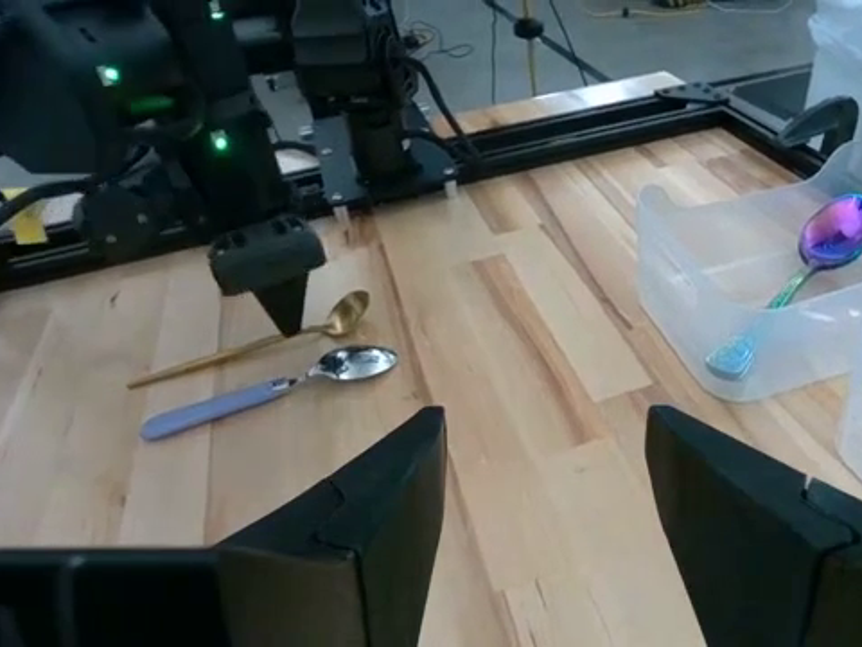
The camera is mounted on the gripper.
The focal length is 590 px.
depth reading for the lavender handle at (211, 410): 37.0 cm
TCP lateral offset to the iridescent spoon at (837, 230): Right by 22.2 cm
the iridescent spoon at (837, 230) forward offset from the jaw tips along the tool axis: 30.4 cm
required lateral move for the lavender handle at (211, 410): Left
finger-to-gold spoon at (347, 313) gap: 33.7 cm
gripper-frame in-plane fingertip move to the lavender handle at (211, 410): Left by 19.5 cm, down by 12.4 cm
